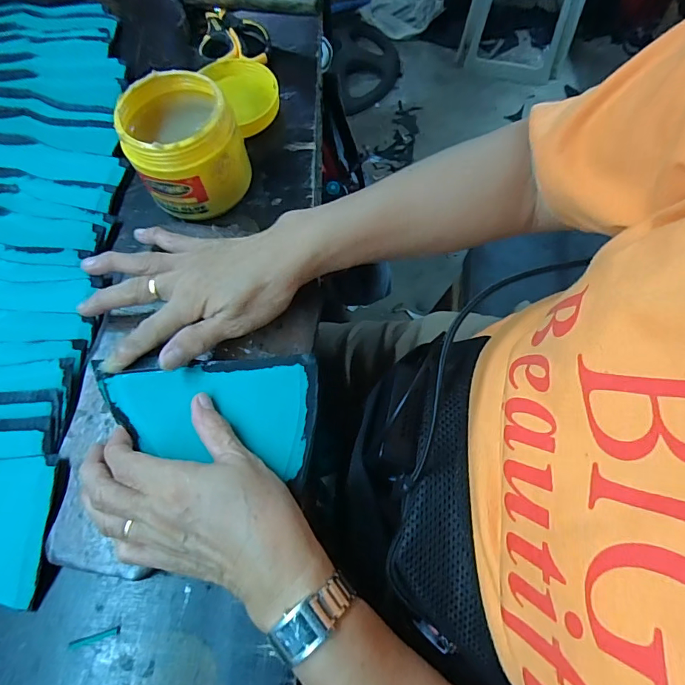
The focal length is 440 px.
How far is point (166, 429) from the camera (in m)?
0.304
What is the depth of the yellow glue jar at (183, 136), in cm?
37.9
